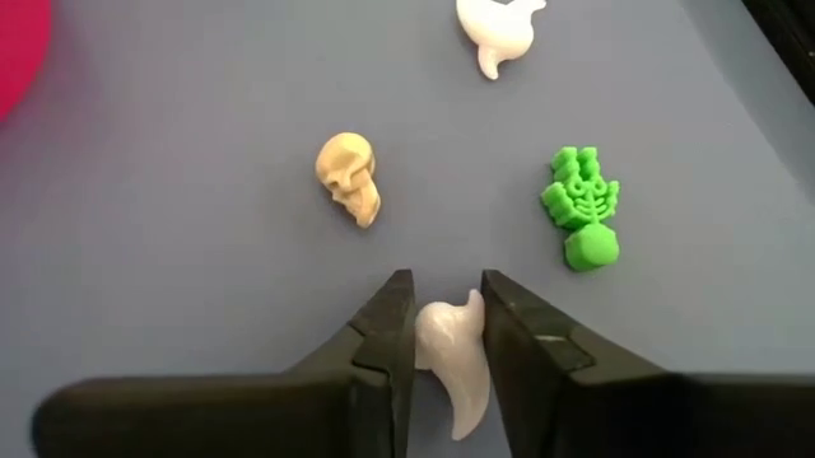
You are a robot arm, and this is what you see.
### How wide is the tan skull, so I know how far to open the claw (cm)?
About 2.1cm.

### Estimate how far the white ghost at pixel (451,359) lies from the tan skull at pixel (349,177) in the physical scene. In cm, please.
About 5.1cm.

